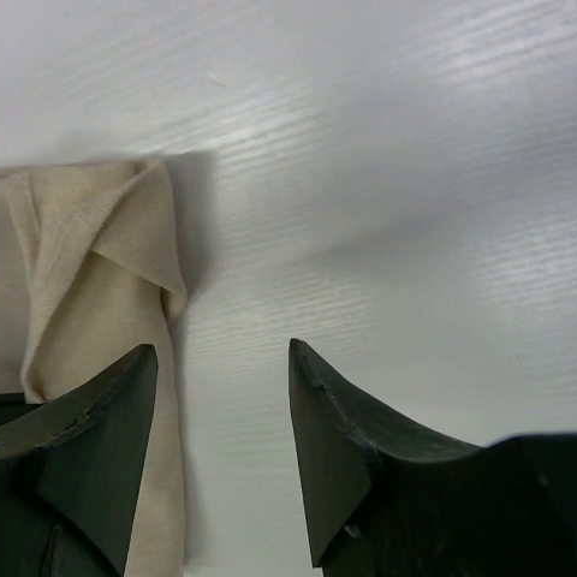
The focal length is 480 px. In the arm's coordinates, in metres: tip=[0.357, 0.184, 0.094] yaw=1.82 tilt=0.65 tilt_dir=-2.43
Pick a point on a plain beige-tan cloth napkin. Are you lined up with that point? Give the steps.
Plain beige-tan cloth napkin: at (41, 255)
Going straight down, the gripper lands at: (275, 292)
Gap right in the image ≈ -0.095 m
Gap up in the image ≈ 0.018 m
Image right, in the arm's axes = (cos(yaw), sin(yaw)) = (cos(1.82), sin(1.82)) = (-0.247, 0.969)
Image up, in the arm's axes = (-sin(yaw), cos(yaw)) = (-0.969, -0.247)
Move = gap right × image right + gap up × image up = -0.095 × (-0.247, 0.969) + 0.018 × (-0.969, -0.247) = (0.006, -0.097) m
New position = tip + move = (0.357, 0.184) + (0.006, -0.097) = (0.363, 0.087) m
Distance to move = √(0.006² + (-0.097)²) = 0.097 m
Lined up (within 0.02 m)? 0.097 ≥ 0.02, so no
